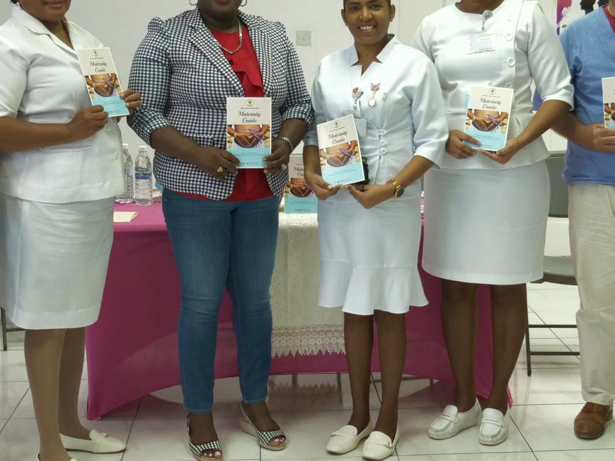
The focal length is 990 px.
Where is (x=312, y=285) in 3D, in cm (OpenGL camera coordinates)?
(2, -20, -372)

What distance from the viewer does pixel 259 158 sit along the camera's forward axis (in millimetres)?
3079

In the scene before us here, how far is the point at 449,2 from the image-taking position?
643 cm

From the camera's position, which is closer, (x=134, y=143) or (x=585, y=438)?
(x=585, y=438)

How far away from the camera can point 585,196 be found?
3324mm

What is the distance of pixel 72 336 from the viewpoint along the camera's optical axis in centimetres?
334

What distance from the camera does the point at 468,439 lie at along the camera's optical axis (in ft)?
11.5

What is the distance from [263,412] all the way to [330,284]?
0.56 metres

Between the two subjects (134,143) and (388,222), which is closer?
(388,222)

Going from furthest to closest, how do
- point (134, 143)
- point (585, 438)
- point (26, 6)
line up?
point (134, 143)
point (585, 438)
point (26, 6)

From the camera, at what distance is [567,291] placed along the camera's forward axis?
19.3 ft

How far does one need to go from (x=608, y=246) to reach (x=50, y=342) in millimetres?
1838

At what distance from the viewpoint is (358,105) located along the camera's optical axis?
123 inches

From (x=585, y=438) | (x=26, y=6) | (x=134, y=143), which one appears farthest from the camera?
(x=134, y=143)

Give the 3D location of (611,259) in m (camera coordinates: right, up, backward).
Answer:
(1.03, -0.10, -3.32)

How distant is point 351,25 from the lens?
10.2ft

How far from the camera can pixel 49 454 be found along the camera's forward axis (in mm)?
3209

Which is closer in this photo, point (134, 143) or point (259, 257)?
point (259, 257)

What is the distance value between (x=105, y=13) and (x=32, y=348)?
3748 millimetres

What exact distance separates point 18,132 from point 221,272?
2.59 feet

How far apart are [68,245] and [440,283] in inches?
56.1

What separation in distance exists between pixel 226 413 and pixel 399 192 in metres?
1.24

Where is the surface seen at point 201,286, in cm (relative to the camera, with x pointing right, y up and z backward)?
(-34, -18, -321)
